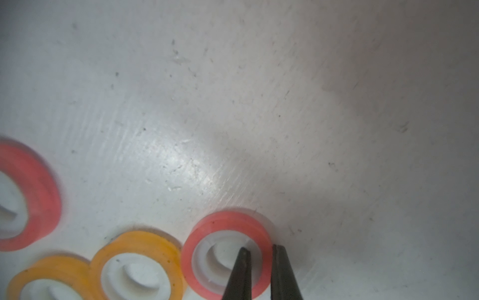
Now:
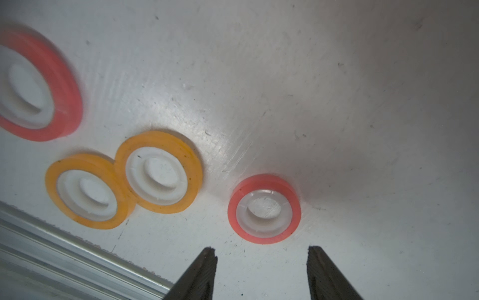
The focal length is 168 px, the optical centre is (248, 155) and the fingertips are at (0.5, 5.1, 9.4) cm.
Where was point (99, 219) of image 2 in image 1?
out of view
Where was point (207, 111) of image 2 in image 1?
[194, 211]
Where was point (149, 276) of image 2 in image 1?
out of view
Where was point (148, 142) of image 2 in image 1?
[129, 247]
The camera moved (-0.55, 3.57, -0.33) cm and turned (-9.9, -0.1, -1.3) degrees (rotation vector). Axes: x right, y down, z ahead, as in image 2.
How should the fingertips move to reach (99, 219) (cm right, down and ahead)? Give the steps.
Same point in image 1: out of view, so can't triangulate
Depth by eye ≈ 12.5 cm
Right of the camera ≈ -11.2 cm
Down from the camera ≈ 4.4 cm
From the fingertips = (right, down, depth) − fingertips = (-11.2, 4.4, 12.5) − (0.5, 5.1, 9.4) = (-11.7, -0.7, 3.1) cm
Is that point where the fingertips would close? no
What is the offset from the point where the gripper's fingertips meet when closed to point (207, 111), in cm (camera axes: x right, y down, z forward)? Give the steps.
Same point in image 1: (194, 211)
Lens distortion: small, but non-square pixels can throw off triangulation
Depth by eye ≈ 9.9 cm
Right of the camera ≈ -2.5 cm
Down from the camera ≈ -2.4 cm
From the fingertips = (right, down, depth) − fingertips = (-2.5, -2.4, 9.9) − (0.5, 5.1, 9.4) = (-3.0, -7.5, 0.5) cm
Is that point where the fingertips would close? no
